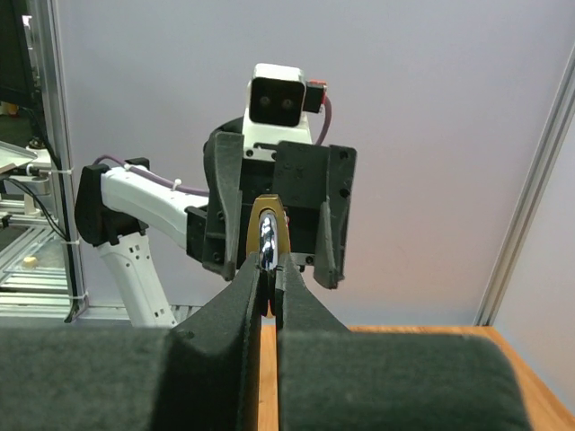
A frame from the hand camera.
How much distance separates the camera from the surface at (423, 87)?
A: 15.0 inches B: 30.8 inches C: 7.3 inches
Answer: B
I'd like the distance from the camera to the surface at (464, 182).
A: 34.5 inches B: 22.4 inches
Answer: A
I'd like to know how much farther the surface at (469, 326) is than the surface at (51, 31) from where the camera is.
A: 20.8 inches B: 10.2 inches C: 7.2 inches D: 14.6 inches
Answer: D
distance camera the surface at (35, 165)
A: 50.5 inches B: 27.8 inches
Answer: B
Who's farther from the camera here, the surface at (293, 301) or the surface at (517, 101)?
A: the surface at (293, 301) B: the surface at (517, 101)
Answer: B
